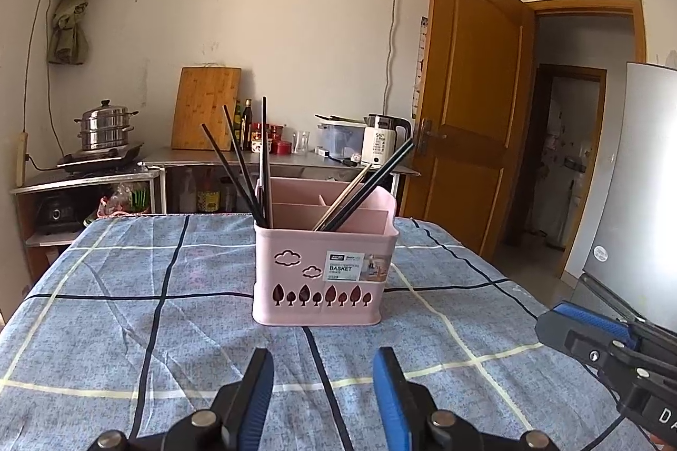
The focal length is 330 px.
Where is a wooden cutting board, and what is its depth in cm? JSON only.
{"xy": [207, 88], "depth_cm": 132.3}
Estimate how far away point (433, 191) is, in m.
1.569
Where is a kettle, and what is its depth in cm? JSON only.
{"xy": [379, 133], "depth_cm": 126.7}
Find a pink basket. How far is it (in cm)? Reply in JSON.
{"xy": [312, 278], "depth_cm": 32.9}
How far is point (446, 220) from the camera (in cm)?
168.2
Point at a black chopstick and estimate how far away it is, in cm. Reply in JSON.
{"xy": [254, 209], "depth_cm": 31.1}
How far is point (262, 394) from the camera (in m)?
0.098
